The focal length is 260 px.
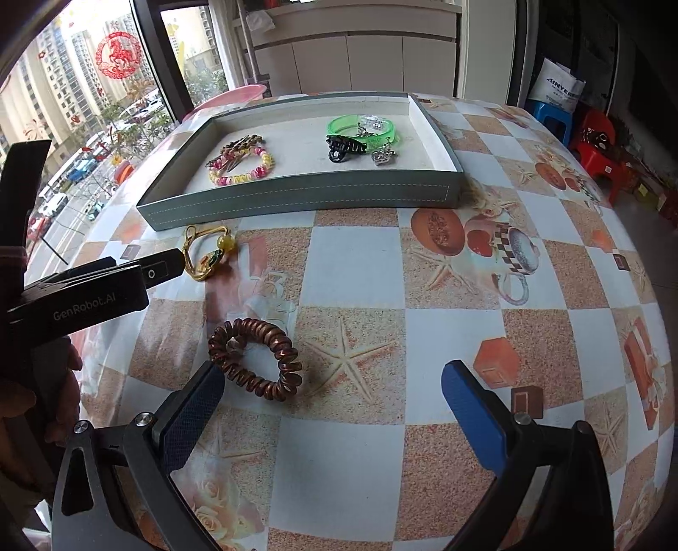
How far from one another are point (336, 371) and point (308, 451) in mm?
46

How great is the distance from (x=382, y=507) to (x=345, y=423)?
5.1cm

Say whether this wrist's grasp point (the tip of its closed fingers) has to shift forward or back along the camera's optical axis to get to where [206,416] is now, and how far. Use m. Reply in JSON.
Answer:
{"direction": "back", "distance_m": 0.041}

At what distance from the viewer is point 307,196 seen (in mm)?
185

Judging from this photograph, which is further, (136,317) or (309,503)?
(136,317)

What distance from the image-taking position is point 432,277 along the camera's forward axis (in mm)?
156

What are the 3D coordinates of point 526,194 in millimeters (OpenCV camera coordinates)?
(190, -93, 190)

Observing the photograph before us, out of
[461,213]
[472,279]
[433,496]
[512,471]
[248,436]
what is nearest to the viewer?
[512,471]

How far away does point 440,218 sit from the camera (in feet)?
0.60

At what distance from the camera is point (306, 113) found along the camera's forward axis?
0.976ft

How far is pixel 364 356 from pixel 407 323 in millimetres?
31

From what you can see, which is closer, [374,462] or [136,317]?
[374,462]

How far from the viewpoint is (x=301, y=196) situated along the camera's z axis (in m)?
0.19

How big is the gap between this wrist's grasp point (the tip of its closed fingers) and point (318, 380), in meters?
0.01

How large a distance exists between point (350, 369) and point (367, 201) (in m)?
0.12

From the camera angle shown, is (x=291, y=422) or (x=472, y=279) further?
(x=472, y=279)

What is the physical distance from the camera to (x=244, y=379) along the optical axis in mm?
125

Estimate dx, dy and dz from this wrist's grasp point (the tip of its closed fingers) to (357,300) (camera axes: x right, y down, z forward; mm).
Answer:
(14, -30, 25)

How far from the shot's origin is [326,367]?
0.443 feet

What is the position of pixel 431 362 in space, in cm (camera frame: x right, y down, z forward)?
(5.3, 3.9, 12.9)

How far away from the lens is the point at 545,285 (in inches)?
5.56

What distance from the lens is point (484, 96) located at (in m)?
0.89

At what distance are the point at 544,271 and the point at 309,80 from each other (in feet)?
4.99

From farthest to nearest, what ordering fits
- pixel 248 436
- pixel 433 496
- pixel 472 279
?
1. pixel 472 279
2. pixel 248 436
3. pixel 433 496

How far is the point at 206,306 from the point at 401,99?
1.102ft

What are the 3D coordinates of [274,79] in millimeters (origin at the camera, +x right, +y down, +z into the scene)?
(-326, -1188, 1091)

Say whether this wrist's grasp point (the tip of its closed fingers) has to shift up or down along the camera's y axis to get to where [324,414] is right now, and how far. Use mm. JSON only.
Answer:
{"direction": "down", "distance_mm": 27}
